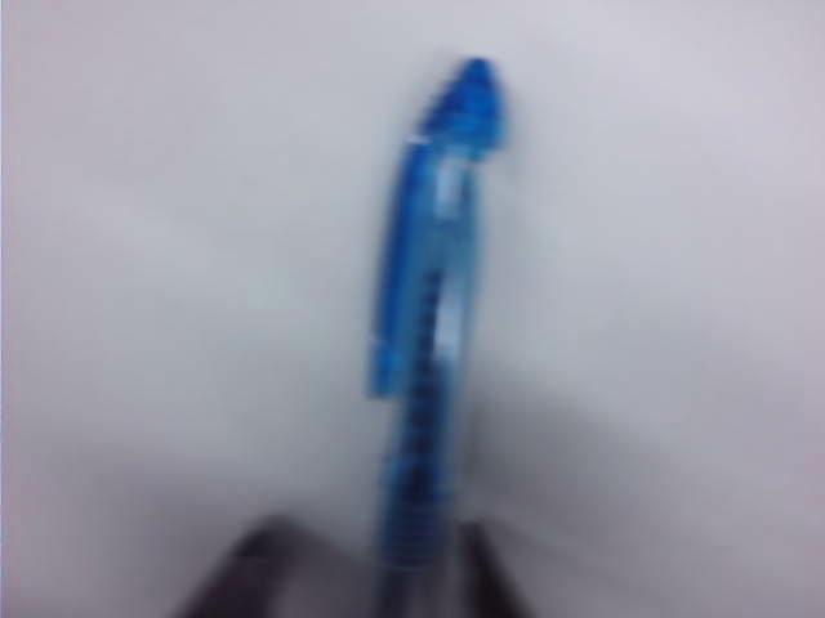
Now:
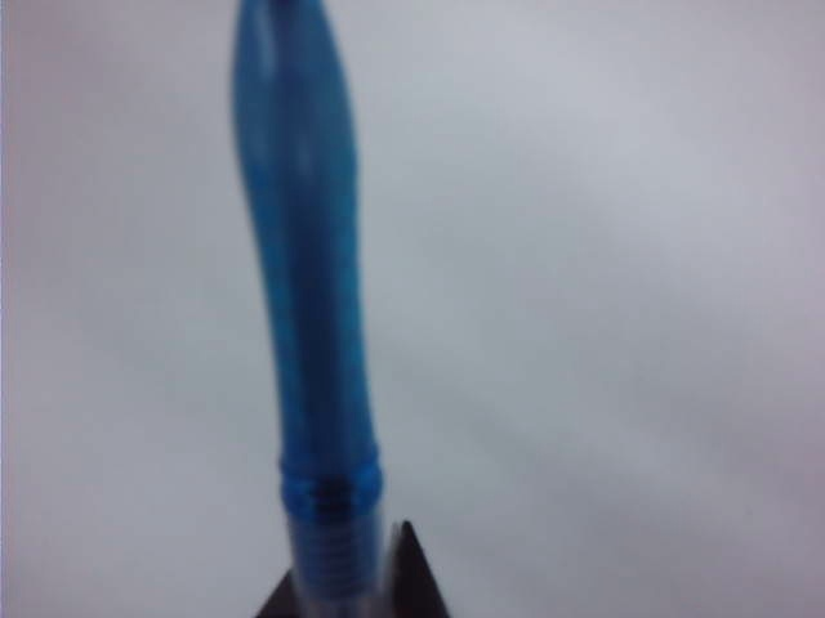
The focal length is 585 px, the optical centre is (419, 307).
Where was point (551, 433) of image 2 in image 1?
out of view
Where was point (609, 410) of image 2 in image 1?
out of view
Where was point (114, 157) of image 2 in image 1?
out of view
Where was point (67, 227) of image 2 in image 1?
out of view
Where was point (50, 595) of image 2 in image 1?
out of view
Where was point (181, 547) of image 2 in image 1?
out of view
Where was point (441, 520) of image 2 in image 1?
out of view
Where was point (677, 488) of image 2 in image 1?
out of view
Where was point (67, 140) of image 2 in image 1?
out of view
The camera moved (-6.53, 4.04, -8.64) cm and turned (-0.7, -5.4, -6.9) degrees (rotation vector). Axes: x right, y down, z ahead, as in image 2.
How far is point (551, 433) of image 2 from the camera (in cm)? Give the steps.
In image 1: out of view, so can't triangulate
Depth by eye ≈ 20.2 cm
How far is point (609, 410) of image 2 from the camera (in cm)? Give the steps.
In image 1: out of view, so can't triangulate
Depth by eye ≈ 19.9 cm
